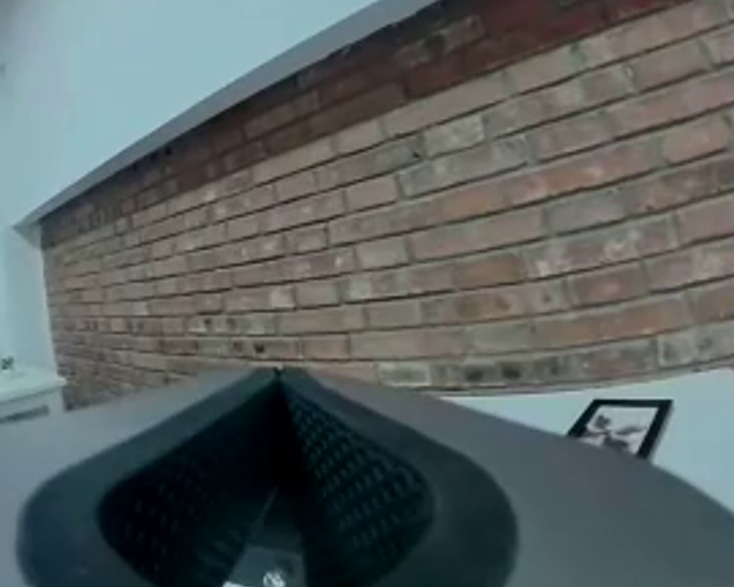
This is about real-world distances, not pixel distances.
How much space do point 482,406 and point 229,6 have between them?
35.75 inches

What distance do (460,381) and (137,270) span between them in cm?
103.1

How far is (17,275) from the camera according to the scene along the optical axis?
1.599 meters

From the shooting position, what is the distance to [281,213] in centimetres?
88.5

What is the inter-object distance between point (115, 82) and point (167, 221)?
0.444 m

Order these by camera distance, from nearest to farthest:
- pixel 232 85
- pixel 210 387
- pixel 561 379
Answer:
pixel 210 387, pixel 561 379, pixel 232 85

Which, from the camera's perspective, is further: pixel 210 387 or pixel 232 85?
pixel 232 85

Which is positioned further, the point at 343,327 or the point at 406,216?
the point at 343,327

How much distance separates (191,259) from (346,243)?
0.500 meters

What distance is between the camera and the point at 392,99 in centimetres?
70.9

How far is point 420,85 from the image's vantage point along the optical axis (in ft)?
2.229

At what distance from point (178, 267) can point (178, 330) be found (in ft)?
0.612

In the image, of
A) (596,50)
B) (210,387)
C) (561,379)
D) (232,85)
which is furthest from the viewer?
(232,85)

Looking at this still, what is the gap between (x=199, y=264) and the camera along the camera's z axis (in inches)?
41.35

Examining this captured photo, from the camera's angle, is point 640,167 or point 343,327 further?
point 343,327

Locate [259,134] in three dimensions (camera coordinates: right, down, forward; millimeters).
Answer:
(-244, -363, 874)

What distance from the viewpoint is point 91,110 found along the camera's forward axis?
1008mm

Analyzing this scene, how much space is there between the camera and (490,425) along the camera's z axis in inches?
3.63

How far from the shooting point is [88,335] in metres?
1.475

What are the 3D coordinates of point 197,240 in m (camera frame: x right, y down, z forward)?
(-0.454, -0.129, 1.040)

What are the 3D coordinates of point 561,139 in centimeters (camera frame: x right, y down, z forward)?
(31.2, -22.3, 59.8)

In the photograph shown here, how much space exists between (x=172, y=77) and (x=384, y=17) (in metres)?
0.534

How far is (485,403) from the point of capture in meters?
0.719
